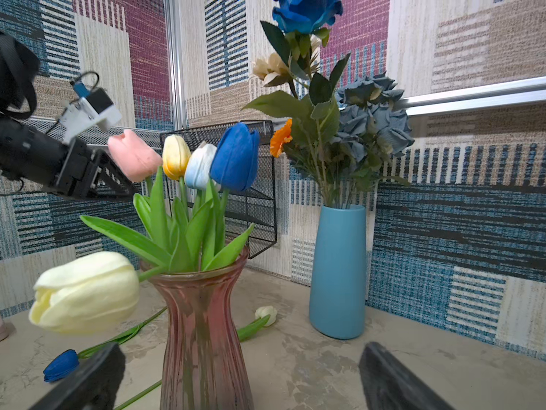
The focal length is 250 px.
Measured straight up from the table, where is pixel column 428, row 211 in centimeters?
19.7 cm.
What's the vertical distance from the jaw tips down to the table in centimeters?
22.6 cm.
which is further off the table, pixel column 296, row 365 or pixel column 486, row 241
Pixel column 486, row 241.
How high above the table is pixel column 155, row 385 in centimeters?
0.0 cm.
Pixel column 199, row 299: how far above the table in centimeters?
19.5 cm.
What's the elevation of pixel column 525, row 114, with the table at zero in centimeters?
35.0 cm.
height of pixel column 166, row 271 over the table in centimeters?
21.7 cm.
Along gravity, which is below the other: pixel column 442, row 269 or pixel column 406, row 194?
Pixel column 442, row 269.
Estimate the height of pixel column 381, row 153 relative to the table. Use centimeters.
30.1 cm.
